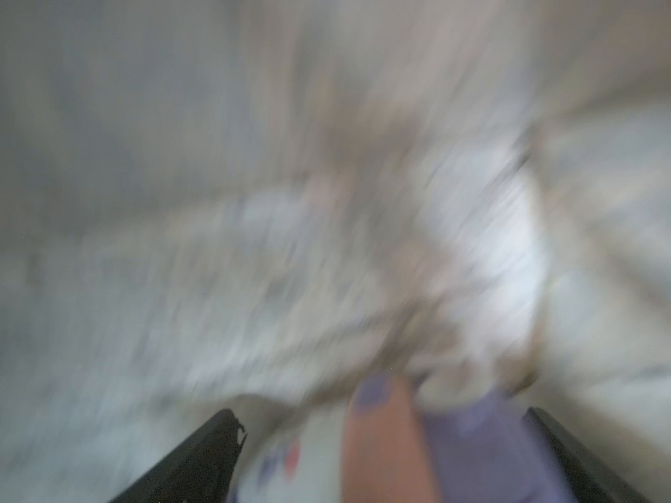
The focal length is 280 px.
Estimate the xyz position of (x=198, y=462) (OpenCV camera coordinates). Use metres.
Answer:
(-0.040, 0.057, 0.083)

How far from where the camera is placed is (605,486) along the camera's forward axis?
0.055 m

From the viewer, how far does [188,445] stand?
82mm

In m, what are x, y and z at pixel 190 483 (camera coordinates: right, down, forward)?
(-0.041, 0.061, 0.080)

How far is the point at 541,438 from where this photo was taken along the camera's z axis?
7.8cm

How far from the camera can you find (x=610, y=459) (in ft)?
0.355

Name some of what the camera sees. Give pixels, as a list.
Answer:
- blurred lilac sharpener (485, 443)

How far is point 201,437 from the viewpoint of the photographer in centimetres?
8.6

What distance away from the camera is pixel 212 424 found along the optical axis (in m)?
0.091

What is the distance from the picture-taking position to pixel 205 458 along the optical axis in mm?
86

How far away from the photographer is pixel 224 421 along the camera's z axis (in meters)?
0.096
